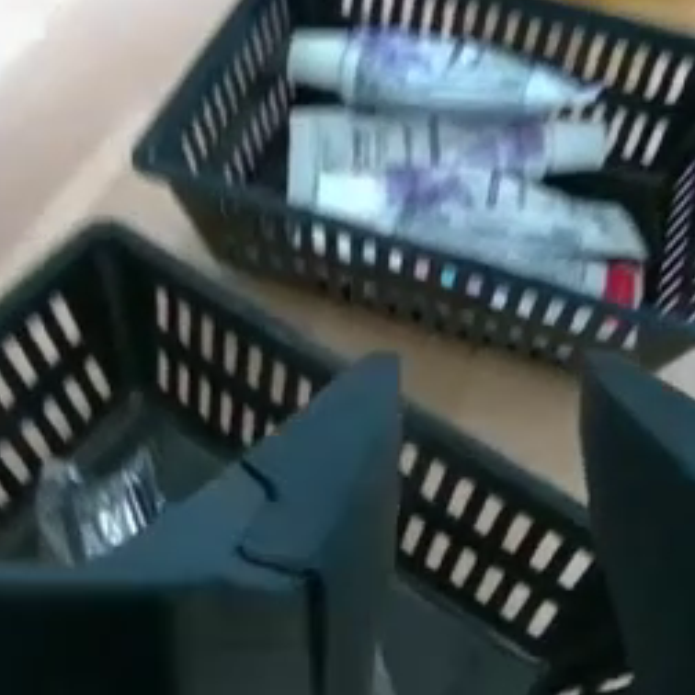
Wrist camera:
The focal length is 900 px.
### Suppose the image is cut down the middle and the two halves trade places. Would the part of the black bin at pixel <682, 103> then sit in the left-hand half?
yes

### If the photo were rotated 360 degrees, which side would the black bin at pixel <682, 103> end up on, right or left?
right

